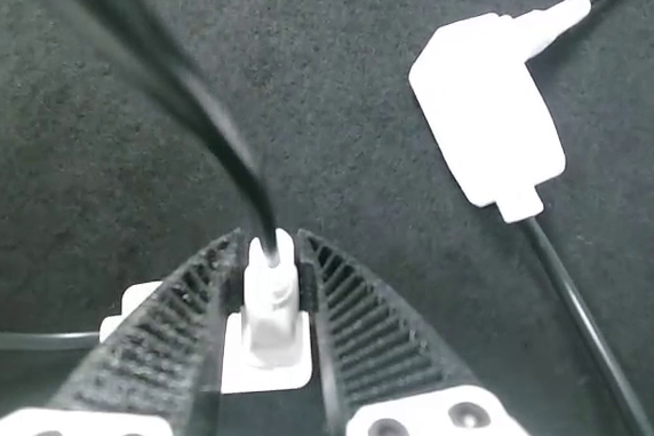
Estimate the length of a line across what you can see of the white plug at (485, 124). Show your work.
Physical size ~ 5.3 cm
Endpoints: (473, 204), (503, 17)
Size in pixels = sqrt((503 - 473)**2 + (204 - 17)**2) = 189 px
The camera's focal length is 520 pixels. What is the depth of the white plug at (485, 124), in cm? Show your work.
Depth = focal length * physical size / size in pixels = 520 * 5.3 / 189 = 14.6 cm
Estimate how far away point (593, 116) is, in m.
0.162
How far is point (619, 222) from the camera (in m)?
0.153
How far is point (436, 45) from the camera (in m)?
0.146
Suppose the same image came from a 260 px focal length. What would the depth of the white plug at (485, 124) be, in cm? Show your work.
Depth = focal length * physical size / size in pixels = 260 * 5.3 / 189 = 7.3 cm
